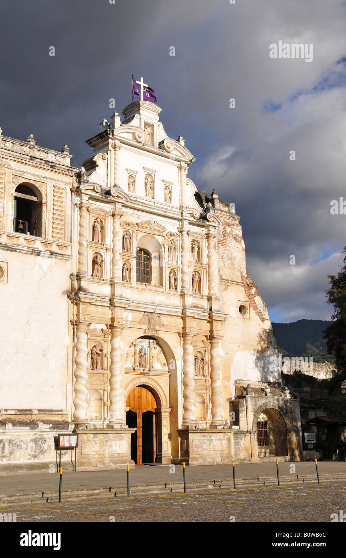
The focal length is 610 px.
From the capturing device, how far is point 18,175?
2623 cm

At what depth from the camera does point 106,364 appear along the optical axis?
27.8 meters

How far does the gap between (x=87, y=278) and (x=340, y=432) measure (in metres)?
17.7

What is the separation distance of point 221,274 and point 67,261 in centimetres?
1023

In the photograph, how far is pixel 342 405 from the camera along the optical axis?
1522 inches

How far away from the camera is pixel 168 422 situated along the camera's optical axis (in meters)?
30.2

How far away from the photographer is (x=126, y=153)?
102 feet

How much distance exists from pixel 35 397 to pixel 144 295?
784 centimetres

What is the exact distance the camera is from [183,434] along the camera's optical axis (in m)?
29.5

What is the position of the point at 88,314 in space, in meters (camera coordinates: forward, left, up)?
(27.22, 3.79, -1.57)

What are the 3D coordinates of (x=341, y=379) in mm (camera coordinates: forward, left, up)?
(34094, -9417, -5617)

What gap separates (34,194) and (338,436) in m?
21.4

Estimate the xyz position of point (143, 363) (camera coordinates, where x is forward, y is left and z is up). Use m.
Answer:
(29.77, 1.43, -4.10)

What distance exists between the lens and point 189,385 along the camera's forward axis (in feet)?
99.9

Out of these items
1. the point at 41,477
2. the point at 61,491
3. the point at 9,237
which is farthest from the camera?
the point at 9,237

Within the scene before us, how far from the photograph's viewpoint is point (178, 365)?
30609 mm

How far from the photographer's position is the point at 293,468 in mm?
24328

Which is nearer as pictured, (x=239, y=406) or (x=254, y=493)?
(x=254, y=493)

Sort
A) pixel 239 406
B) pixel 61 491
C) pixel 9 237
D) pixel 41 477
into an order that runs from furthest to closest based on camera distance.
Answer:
pixel 239 406 > pixel 9 237 > pixel 41 477 > pixel 61 491

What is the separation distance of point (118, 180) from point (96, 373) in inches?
378

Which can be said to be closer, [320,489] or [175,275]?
[320,489]

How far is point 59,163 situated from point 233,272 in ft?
40.1

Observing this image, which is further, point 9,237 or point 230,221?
point 230,221
